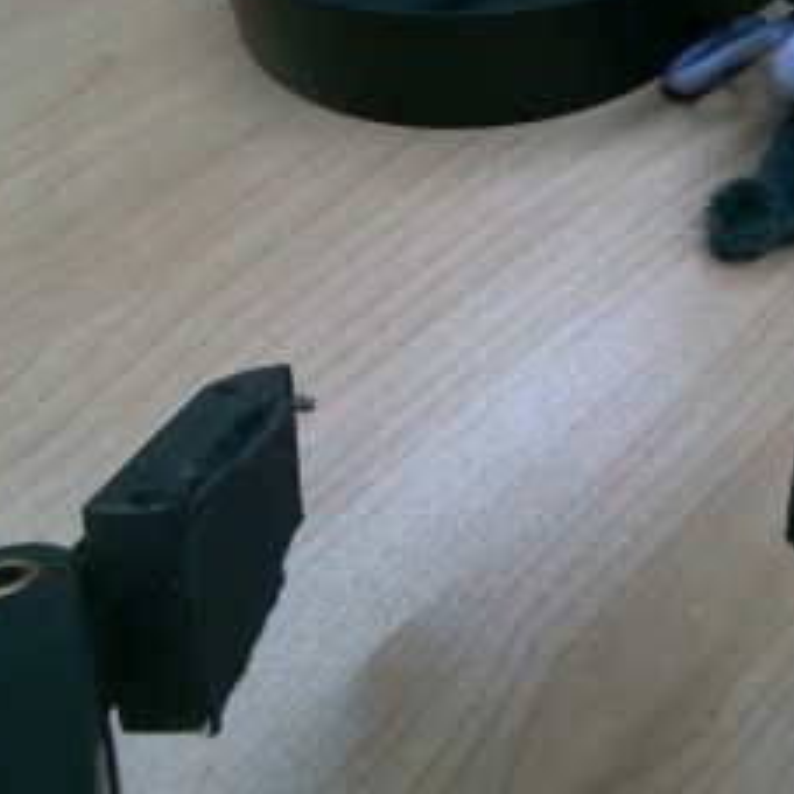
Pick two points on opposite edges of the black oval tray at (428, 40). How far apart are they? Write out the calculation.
Actual size: about 12.1 cm
Edge pixels: (246, 40), (694, 40)
Size in the image = 694 - 246 = 448 px
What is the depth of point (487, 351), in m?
0.15
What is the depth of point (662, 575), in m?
0.12
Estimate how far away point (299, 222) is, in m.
0.18
